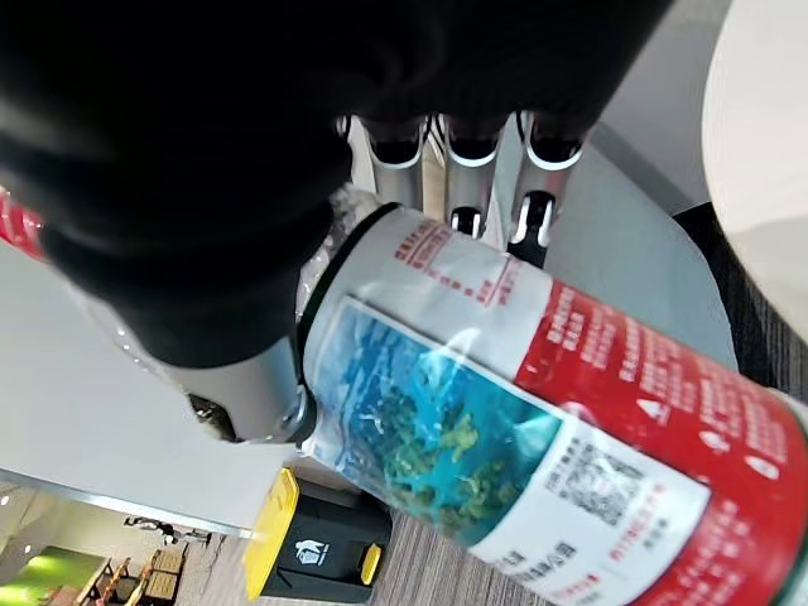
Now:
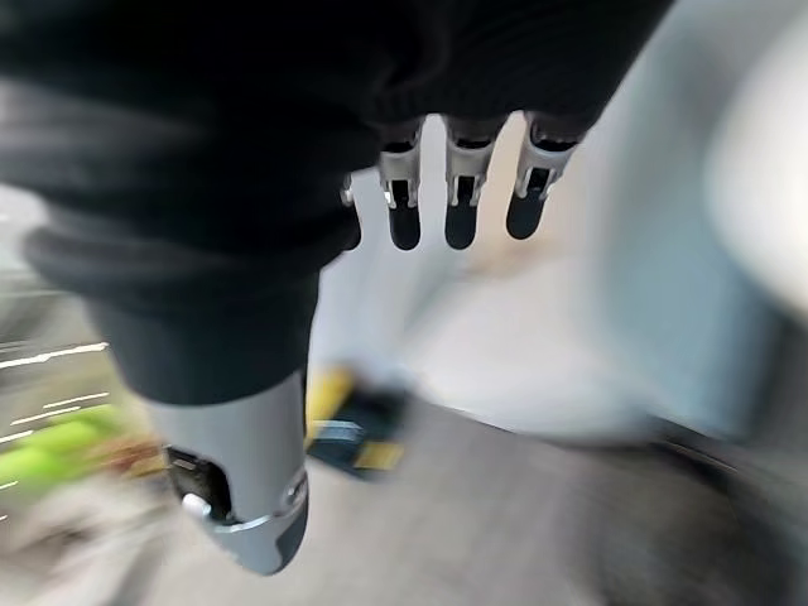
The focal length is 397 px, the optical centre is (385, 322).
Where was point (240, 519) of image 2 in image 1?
on the gripper
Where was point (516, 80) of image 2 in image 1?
on the gripper
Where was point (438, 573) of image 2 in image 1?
out of view
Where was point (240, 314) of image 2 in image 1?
on the gripper
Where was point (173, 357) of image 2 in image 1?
on the gripper
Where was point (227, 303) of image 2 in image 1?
on the gripper
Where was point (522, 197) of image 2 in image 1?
on the gripper
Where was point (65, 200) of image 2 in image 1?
on the gripper
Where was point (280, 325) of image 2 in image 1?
on the gripper
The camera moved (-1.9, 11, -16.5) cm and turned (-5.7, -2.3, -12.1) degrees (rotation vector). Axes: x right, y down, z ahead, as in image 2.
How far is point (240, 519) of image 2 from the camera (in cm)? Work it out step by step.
In image 1: it moves with the camera, so can't triangulate
Depth ≈ 8.2 cm
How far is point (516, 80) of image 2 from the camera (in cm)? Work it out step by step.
In image 1: it moves with the camera, so can't triangulate
Depth ≈ 7.1 cm
